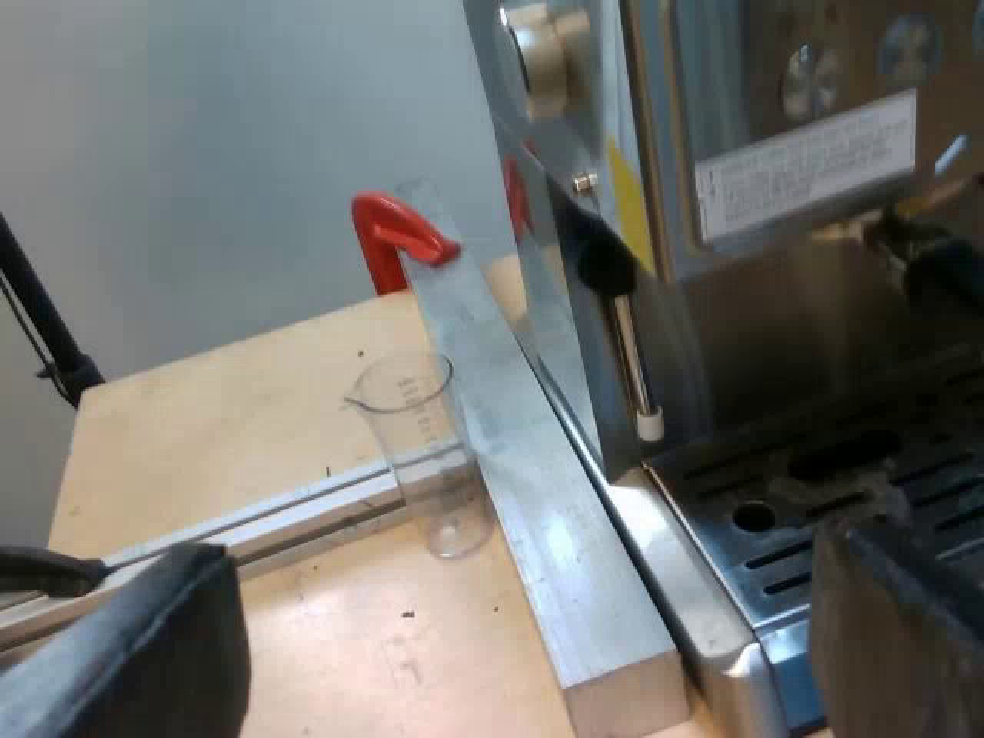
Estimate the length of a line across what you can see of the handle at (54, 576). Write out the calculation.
Physical size ≈ 2.4 cm
Edges: (53, 595), (57, 554)
Size in pixels = √((57 - 53)² + (595 - 554)²) = 41 px
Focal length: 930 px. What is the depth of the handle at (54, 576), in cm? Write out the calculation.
Distance = focal length × physical size / size in pixels = 930 × 2.4 / 41 = 54.4 cm
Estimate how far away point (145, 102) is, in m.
1.209
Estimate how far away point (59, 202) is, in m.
1.244
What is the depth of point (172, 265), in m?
1.323
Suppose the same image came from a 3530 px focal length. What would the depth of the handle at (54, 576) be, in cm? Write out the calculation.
Distance = focal length × physical size / size in pixels = 3530 × 2.4 / 41 = 206.6 cm
